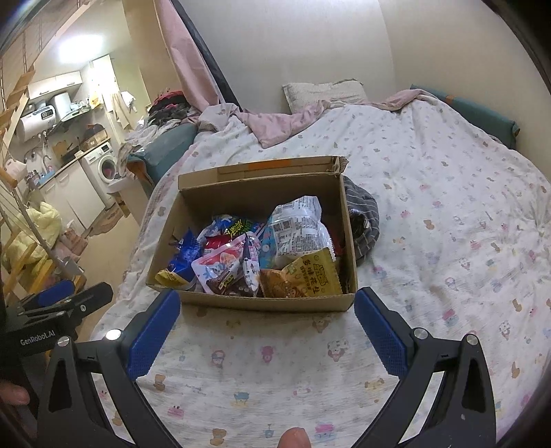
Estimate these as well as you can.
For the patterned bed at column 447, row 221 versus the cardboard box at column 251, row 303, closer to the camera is the cardboard box.
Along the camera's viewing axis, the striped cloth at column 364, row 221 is 0.310m out.
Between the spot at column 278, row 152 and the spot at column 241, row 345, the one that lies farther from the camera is the spot at column 278, row 152.
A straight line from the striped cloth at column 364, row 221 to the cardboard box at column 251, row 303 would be 0.211m long.
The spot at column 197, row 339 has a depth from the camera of 0.273m.
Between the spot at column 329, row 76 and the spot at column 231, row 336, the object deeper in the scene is the spot at column 329, row 76.
